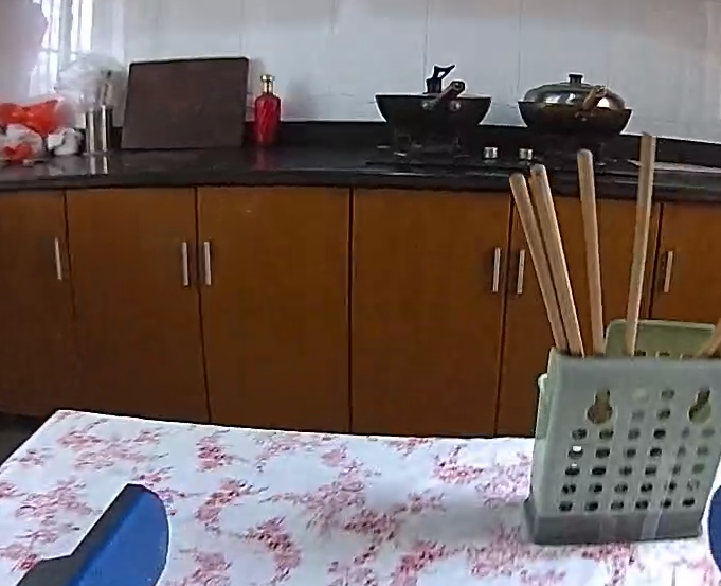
Depth-wise, which is further back, the surface at column 304, row 307 or the surface at column 554, row 549?
A: the surface at column 304, row 307
B: the surface at column 554, row 549
A
Is it more than 250 cm from the camera to the surface at column 86, row 267?
A: No
B: Yes
A
Estimate the camera's range to the surface at column 481, row 368.
A: 332 cm
B: 160 cm
B
